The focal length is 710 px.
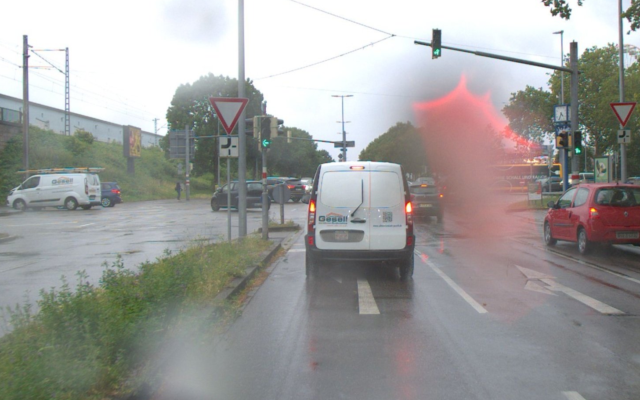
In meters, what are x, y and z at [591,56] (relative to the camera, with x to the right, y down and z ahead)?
(8.39, -4.22, 21.40)

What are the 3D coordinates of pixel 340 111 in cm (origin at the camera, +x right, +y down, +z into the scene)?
(30, -126, 1053)

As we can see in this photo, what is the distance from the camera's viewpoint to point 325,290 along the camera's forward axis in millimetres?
10603

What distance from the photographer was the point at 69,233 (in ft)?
75.8

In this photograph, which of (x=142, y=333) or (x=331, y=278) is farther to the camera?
(x=331, y=278)

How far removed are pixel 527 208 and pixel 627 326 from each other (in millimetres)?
26713

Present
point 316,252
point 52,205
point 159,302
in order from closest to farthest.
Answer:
point 159,302
point 316,252
point 52,205

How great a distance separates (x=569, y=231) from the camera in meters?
15.8

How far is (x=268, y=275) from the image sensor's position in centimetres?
1145

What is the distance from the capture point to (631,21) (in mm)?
18854

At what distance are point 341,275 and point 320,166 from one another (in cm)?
161

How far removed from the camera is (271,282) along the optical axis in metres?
10.8

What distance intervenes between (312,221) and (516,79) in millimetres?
13736

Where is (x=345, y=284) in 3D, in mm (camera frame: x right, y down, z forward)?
(385, 1196, 10544)

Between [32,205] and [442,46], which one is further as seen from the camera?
[32,205]

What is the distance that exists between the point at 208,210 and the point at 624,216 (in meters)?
8.30

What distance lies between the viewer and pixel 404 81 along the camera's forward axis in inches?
413

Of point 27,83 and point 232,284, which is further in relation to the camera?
point 27,83

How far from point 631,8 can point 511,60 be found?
5.77 m

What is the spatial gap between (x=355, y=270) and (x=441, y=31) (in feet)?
44.0

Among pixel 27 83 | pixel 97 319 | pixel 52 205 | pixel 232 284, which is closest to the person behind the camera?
pixel 97 319

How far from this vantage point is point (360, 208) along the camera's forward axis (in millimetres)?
10565

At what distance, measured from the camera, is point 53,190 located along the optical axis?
39.7 meters
